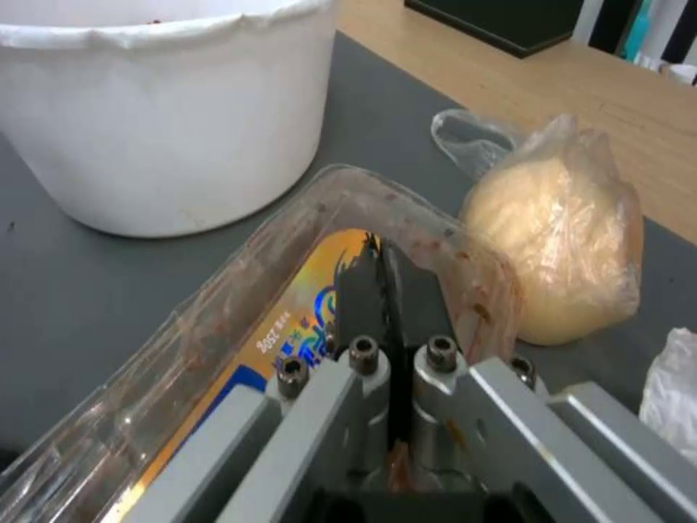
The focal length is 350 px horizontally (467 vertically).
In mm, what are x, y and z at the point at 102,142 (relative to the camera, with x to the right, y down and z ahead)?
(-114, -40, 163)

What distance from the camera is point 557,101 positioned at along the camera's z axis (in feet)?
1.168

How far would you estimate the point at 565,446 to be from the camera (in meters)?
0.063

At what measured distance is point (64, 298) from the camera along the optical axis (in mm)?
186

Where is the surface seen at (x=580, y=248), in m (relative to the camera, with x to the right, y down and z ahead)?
(0.101, -0.003, 0.152)

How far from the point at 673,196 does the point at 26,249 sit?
440mm

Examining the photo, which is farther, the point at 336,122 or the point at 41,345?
the point at 336,122

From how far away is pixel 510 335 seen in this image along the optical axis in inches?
5.87

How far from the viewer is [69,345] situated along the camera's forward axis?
6.71 inches

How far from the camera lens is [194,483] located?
0.061 meters

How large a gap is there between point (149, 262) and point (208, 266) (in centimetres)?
3.4

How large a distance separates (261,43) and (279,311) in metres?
0.098

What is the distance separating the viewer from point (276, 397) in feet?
0.284

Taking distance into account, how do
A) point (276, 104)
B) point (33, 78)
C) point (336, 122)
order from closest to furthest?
point (33, 78)
point (276, 104)
point (336, 122)

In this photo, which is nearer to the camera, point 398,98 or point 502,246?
point 502,246

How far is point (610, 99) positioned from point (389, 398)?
400mm

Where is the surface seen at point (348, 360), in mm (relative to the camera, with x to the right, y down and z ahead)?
(0, 20, 94)

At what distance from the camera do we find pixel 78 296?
18.7 cm

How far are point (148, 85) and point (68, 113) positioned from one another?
1.45 inches

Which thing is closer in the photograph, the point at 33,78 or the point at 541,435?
the point at 541,435

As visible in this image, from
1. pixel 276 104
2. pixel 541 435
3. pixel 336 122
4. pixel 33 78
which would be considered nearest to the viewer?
pixel 541 435

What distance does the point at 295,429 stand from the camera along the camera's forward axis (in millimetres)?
68

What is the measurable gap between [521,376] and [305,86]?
169 mm
